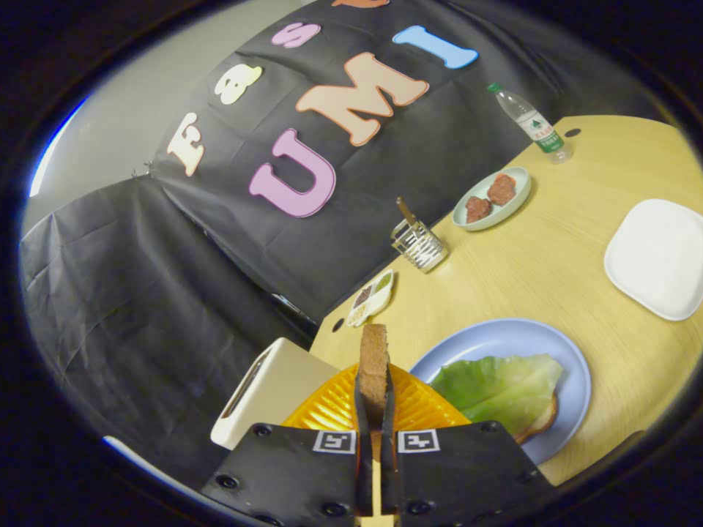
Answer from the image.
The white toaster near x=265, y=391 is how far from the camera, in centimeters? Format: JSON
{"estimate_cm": 21.3}
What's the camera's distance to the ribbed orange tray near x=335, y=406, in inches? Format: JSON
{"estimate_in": 3.6}
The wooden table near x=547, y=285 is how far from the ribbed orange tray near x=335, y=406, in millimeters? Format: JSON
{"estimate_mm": 271}
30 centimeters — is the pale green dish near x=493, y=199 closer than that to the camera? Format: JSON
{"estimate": false}
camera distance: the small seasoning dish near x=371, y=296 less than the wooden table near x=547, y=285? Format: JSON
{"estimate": false}
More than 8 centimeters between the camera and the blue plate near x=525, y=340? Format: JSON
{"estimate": true}
